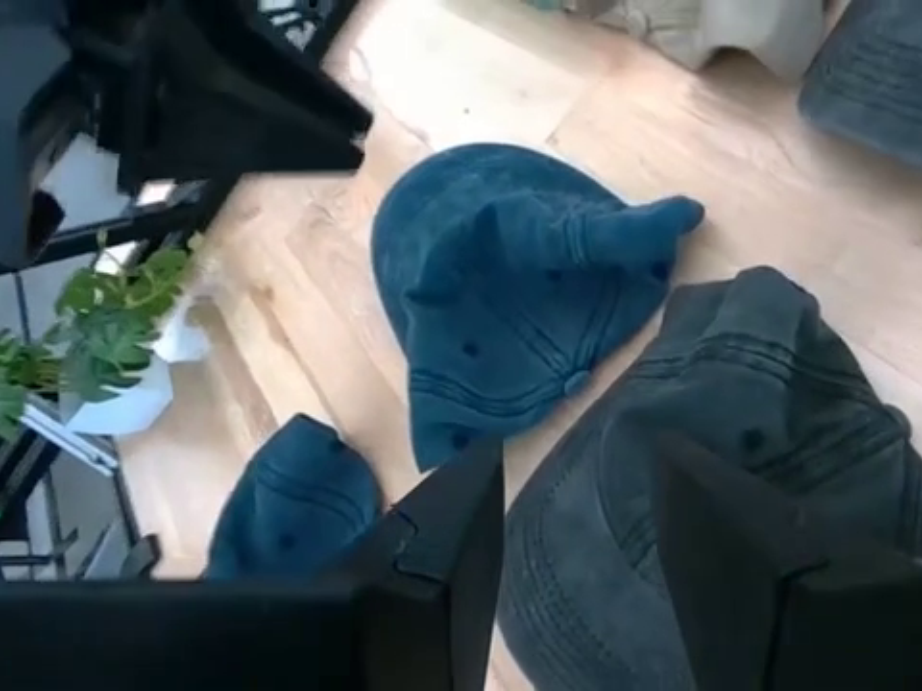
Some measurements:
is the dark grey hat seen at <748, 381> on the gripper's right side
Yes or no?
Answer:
Yes
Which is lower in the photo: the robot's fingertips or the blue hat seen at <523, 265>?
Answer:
The robot's fingertips
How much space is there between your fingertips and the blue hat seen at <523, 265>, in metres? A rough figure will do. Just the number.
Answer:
0.24
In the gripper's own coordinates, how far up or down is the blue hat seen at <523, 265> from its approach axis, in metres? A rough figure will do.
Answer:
down by 0.02
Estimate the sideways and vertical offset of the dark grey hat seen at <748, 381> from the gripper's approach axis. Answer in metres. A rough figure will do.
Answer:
right by 0.08; down by 0.04
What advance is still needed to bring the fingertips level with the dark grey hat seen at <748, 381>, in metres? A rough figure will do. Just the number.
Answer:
0.12
